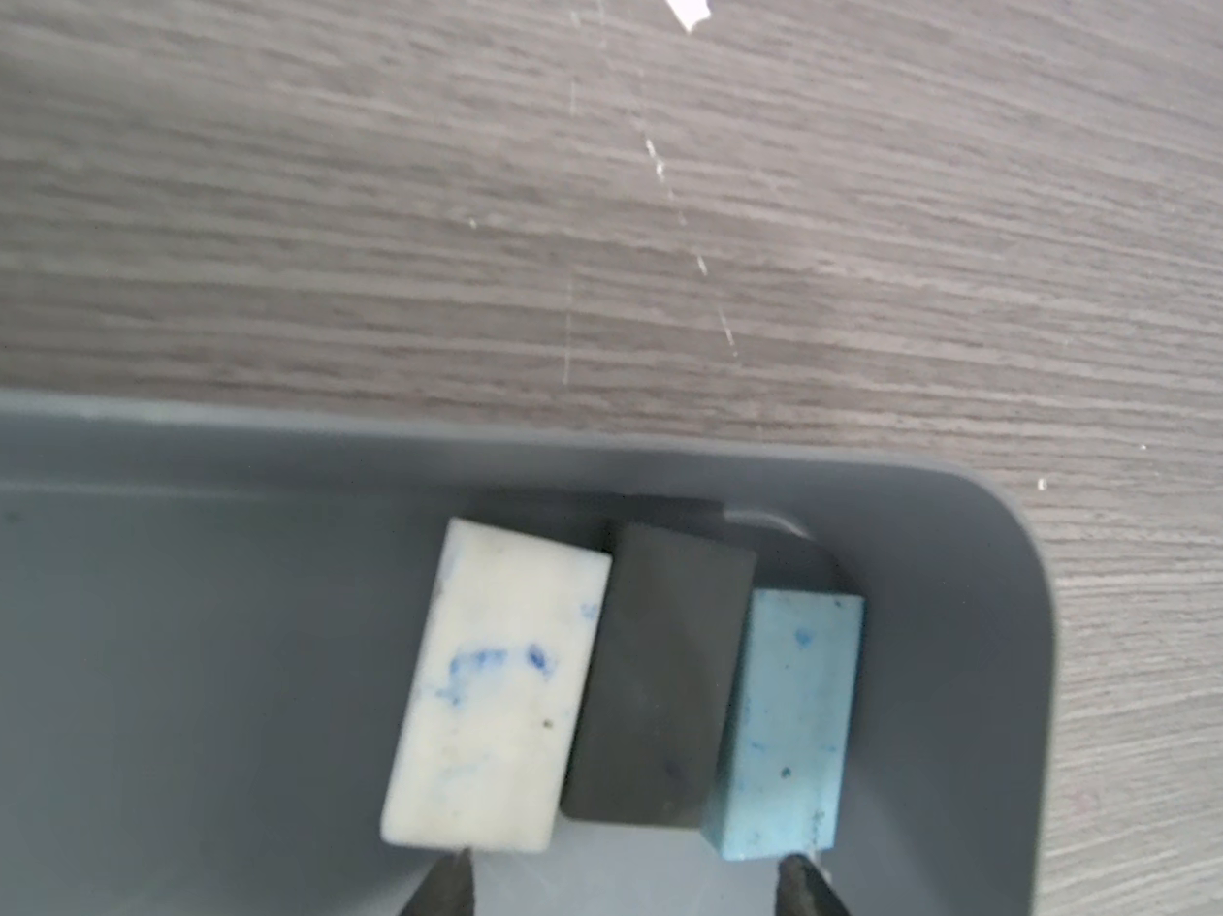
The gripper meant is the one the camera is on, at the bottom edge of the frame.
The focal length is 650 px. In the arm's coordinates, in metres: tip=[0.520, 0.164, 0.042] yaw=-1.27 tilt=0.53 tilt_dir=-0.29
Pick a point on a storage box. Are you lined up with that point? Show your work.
Storage box: pixel (41, 733)
Spot straight below the gripper: (610, 815)
Offset right in the image ≈ -0.079 m
Offset up in the image ≈ 0.022 m
Image right, in the arm's axes = (cos(yaw), sin(yaw)) = (cos(-1.27), sin(-1.27)) = (0.296, -0.955)
Image up, in the arm's axes = (-sin(yaw), cos(yaw)) = (0.955, 0.296)
Move = offset right × image right + offset up × image up = -0.079 × (0.296, -0.955) + 0.022 × (0.955, 0.296) = (-0.002, 0.082) m
Goal = tip + move = (0.520, 0.164) + (-0.002, 0.082) = (0.518, 0.246) m
Length of the move = √((-0.002)² + 0.082²) = 0.082 m
Lined up (within 0.02 m)? 0.082 ≥ 0.02, so no
